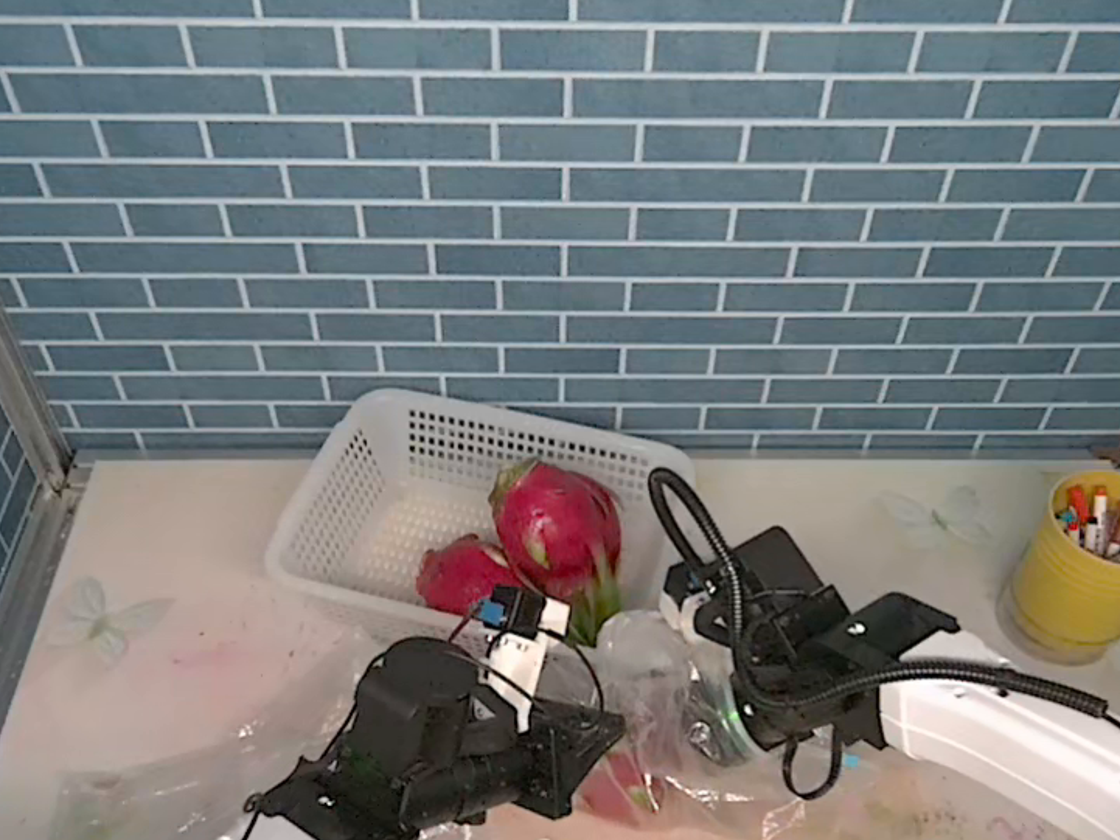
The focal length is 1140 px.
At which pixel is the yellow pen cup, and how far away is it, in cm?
(1100, 544), 102.8 cm
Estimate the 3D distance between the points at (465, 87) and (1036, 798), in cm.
71.0
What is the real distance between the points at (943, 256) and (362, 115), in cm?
54.7
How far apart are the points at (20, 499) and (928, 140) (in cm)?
97.5
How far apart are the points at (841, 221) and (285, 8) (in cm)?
51.2
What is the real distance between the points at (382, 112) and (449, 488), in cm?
37.4
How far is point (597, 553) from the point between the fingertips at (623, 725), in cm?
21.4
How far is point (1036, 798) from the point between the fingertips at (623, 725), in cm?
32.4
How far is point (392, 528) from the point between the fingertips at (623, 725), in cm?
42.9
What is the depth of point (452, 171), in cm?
100.8
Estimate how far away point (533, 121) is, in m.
0.972
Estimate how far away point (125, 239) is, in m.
1.064
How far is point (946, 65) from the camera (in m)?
0.934
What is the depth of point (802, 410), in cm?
122.7
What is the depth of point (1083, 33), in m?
0.916
